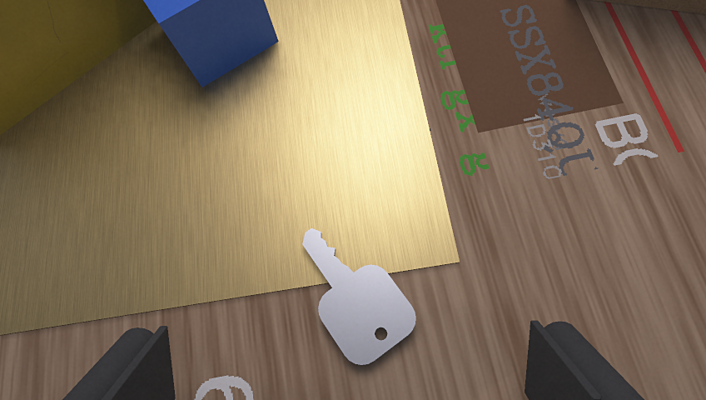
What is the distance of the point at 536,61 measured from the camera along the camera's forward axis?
18.1cm

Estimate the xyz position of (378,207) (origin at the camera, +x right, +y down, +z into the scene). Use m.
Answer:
(0.009, 0.003, 0.164)

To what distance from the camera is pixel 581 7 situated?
18.8 cm

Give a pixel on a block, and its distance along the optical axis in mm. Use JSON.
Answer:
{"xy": [215, 32], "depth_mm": 171}

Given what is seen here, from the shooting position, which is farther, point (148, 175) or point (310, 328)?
point (148, 175)

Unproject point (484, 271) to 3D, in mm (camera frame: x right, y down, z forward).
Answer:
(44, 24, 154)

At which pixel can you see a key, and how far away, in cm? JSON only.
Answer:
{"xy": [360, 304], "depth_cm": 15.0}

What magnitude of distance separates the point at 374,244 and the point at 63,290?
111 mm

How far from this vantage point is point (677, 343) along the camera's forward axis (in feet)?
0.47

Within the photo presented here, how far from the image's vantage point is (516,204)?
162 millimetres

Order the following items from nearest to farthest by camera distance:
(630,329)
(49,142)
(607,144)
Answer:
(630,329), (607,144), (49,142)

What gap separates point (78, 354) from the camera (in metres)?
0.16

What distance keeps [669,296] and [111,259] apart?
18.9 centimetres

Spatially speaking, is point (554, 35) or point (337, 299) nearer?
point (337, 299)

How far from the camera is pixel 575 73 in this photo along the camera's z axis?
17.8cm

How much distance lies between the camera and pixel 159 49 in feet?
0.65

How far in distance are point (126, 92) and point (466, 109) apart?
139 mm

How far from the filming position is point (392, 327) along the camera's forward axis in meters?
0.15

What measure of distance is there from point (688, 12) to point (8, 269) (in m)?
0.28
